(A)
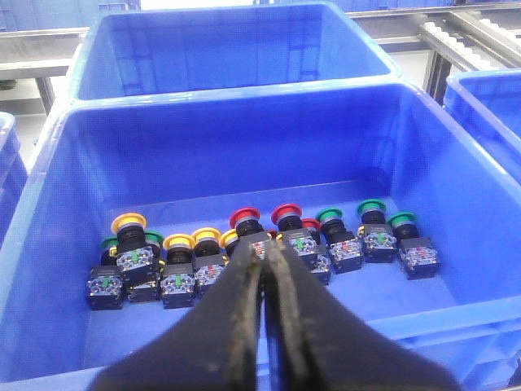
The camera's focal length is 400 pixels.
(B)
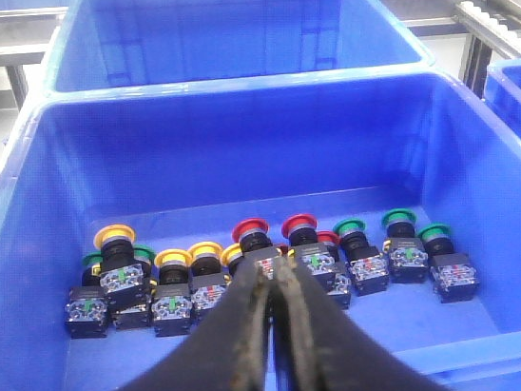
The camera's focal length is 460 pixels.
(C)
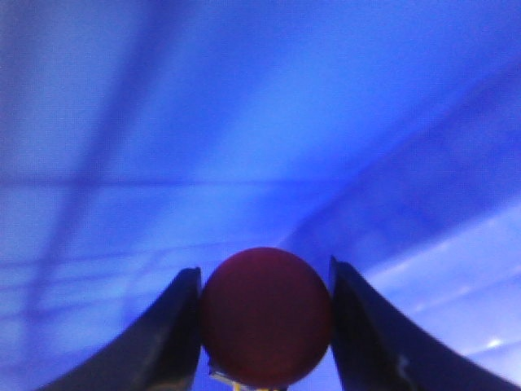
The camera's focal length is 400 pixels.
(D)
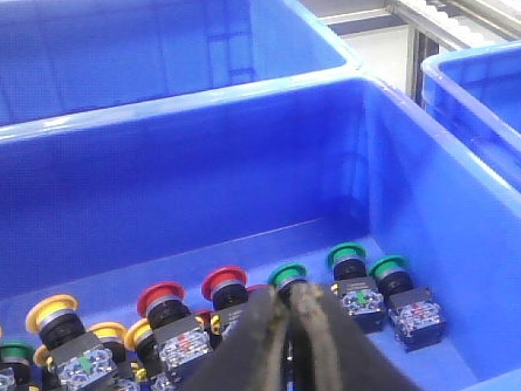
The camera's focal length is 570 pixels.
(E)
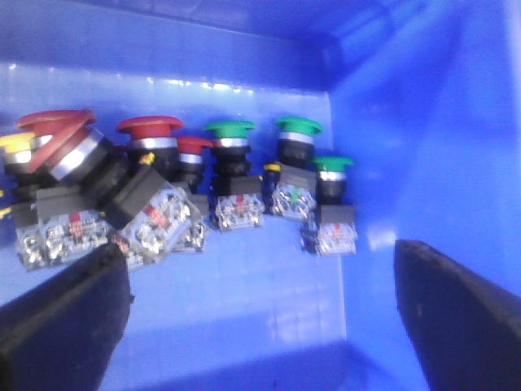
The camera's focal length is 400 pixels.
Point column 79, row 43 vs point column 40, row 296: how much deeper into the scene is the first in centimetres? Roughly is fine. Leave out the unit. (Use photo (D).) 20
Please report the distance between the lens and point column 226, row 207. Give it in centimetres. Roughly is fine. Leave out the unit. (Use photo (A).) 55
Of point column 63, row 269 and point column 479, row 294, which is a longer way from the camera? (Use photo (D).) point column 63, row 269
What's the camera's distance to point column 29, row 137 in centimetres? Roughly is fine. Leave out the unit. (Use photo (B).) 41
